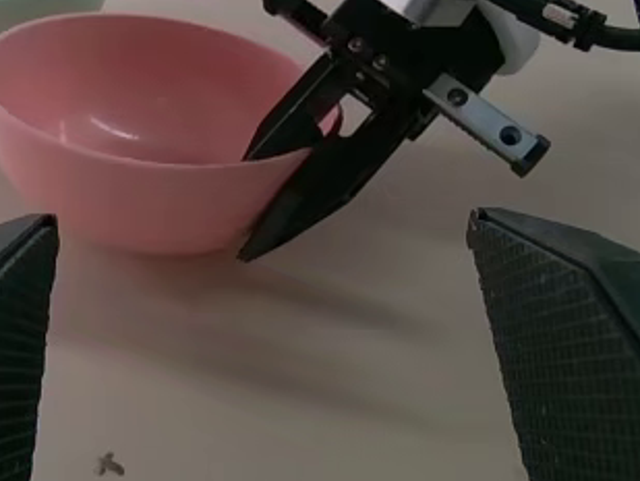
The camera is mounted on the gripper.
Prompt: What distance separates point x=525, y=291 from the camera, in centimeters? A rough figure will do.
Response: 9 centimeters

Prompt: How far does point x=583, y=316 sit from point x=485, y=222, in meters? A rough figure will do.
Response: 0.03 meters

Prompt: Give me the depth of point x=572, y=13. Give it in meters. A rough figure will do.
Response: 0.22 meters

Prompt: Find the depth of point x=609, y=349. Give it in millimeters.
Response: 76 millimeters

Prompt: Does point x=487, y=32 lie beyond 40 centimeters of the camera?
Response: no

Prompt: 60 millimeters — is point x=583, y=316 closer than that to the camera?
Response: no

